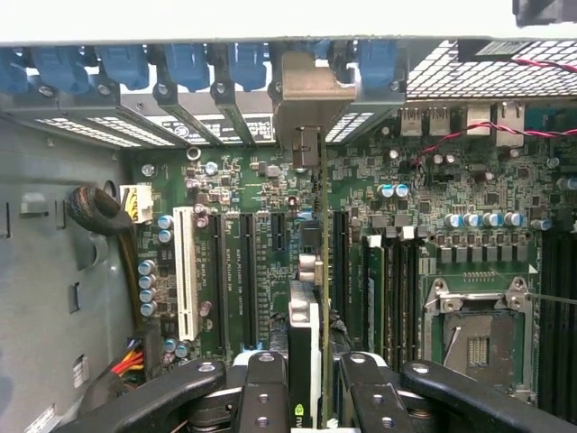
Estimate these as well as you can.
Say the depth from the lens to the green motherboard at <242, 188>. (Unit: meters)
It's about 0.235 meters away.
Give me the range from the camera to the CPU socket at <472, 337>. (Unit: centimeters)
Its depth is about 24.3 centimeters.
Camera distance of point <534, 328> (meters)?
0.245 meters or so.
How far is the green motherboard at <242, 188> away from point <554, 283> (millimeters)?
I get 222 millimeters.
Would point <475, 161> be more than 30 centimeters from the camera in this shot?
No.
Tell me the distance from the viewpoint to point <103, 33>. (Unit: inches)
3.3 inches, roughly.
